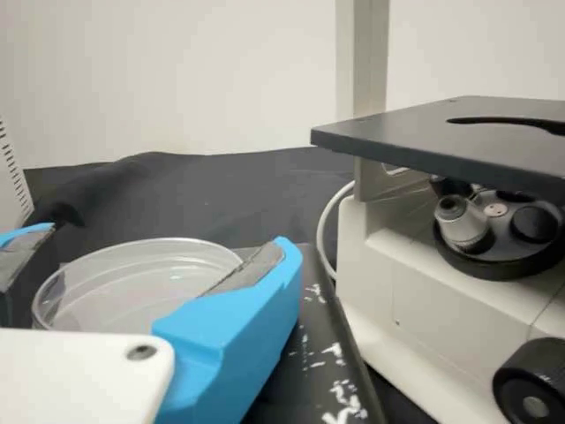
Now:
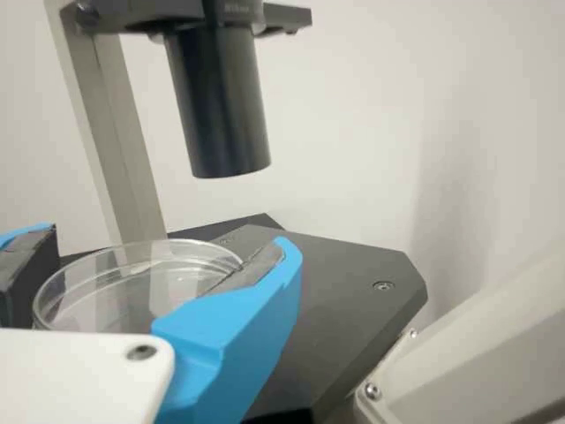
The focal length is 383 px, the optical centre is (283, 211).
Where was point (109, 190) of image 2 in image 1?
[355, 29]
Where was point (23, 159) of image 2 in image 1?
[188, 58]
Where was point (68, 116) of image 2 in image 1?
[232, 18]
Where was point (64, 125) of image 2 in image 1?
[227, 28]
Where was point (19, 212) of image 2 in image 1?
[179, 109]
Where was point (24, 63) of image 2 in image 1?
out of view
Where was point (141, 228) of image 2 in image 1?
[370, 78]
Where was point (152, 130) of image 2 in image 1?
[305, 39]
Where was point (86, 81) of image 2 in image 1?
out of view
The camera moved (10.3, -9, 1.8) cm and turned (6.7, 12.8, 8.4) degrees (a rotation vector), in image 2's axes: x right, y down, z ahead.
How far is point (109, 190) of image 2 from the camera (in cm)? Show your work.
In image 1: (355, 29)
Lens distortion: small
With the camera's turn undone = (355, 29) rotated by (-6.7, -12.8, -8.4) degrees = (245, 81)
Parallax in x = 245 - 109 = 136 px
Pixels from centre = 245 - 283 = -38 px
Depth = (focal length · move right - pixels from centre · move ahead) / parallax = (383 · 10.3 - (-38) · 1.8) / 136 = (3944.9 - (-68.4)) / 136 = 4013.3 / 136 = 29.5 cm
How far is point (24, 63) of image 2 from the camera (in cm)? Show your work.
In image 1: out of view, so can't triangulate
Depth by eye ≈ 80.3 cm
